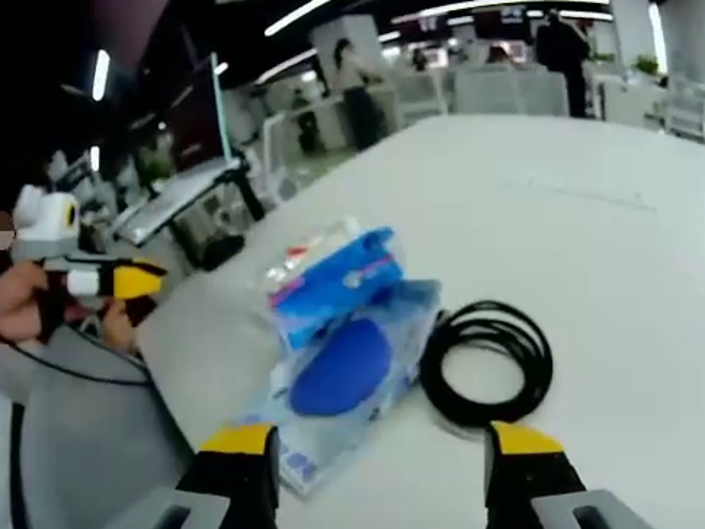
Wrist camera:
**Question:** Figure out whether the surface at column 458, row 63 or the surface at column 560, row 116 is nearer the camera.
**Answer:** The surface at column 560, row 116.

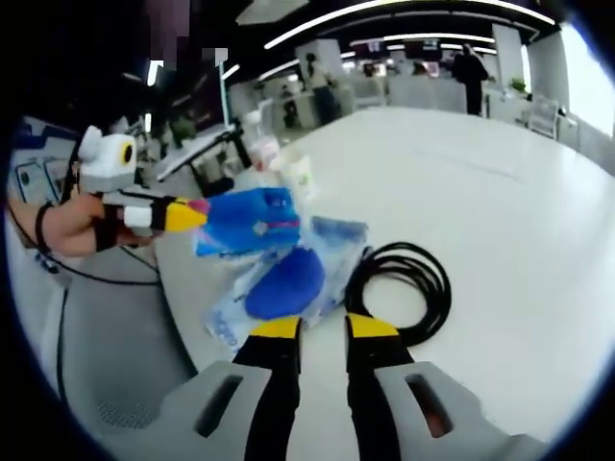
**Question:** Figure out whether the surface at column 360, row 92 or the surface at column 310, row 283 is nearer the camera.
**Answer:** The surface at column 310, row 283.

